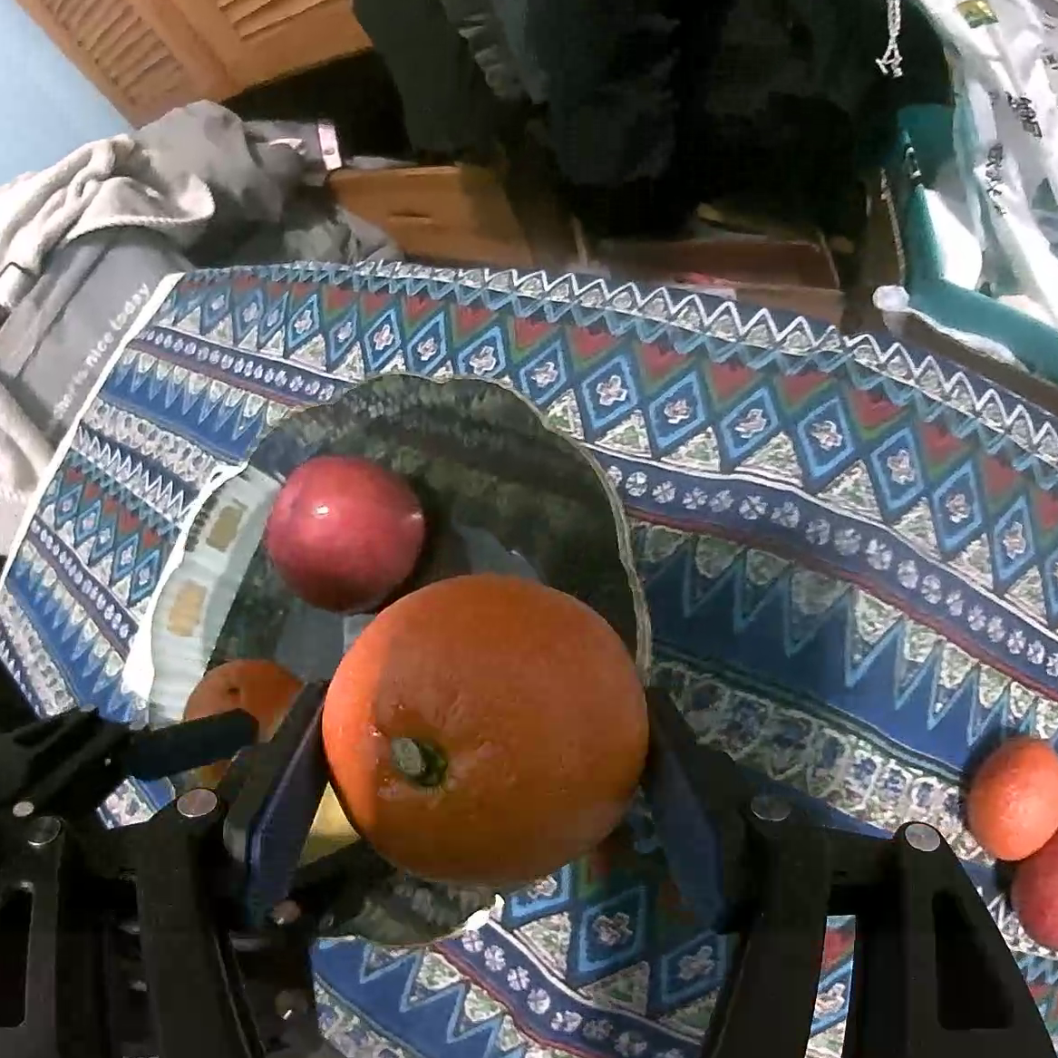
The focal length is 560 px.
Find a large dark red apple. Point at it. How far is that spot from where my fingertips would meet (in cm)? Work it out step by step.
Where the fingertips would meet: pixel (486, 709), depth ≈ 12.9 cm
Large dark red apple: pixel (347, 527), depth ≈ 22.9 cm
Forward = object depth − fingertip depth = 22.9 − 12.9 = 10.0 cm
Right of the fingertips ≈ -5.7 cm
Down from the fingertips ≈ -4.8 cm
Total distance = √(forward² + right² + down²) = √(10.0² + (-5.7)² + (-4.8)²) = 12.5 cm
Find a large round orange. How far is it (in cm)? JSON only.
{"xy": [488, 706], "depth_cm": 8.4}
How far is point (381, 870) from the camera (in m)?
0.137
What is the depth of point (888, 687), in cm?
16.2
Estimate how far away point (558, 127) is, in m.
0.345
